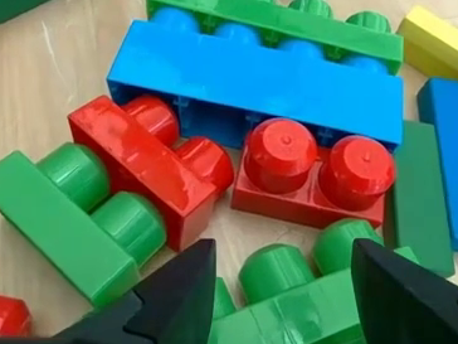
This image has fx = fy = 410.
(1) To increase the gap between the red two-stud block at pixel (180, 177) and the long blue brick at pixel (451, 100) by moving only the red two-stud block at pixel (180, 177), do I sweep it right or left in the image?
Solution: Left
(2) To crop the red two-stud block at pixel (180, 177) out of this picture while leaving the long blue brick at pixel (451, 100) in, which edge, left or right, should the crop come from?
Solution: Left
(3) After turning the picture upside down, would the long blue brick at pixel (451, 100) end up nearer the bottom edge than the red two-stud block at pixel (180, 177)?
Solution: Yes
